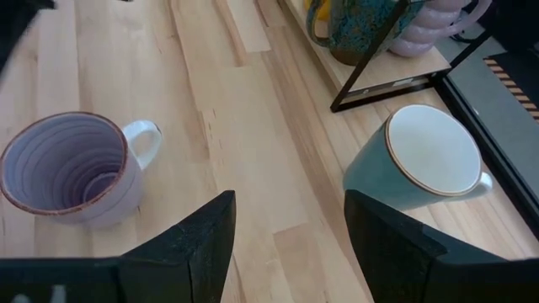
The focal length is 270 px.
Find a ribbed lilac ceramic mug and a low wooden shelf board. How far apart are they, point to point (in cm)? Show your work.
Ribbed lilac ceramic mug: at (72, 180), depth ≈ 26.7 cm
Low wooden shelf board: at (392, 70), depth ≈ 39.2 cm
Difference across the image ≈ 40.0 cm
Depth difference = 39.2 - 26.7 = 12.5 cm
Straight-line distance = √(difference across the image² + depth difference²) = √(40.0² + 12.5²) = 41.9 cm
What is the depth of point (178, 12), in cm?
43.8
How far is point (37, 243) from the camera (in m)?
0.266
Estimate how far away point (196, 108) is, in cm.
36.5
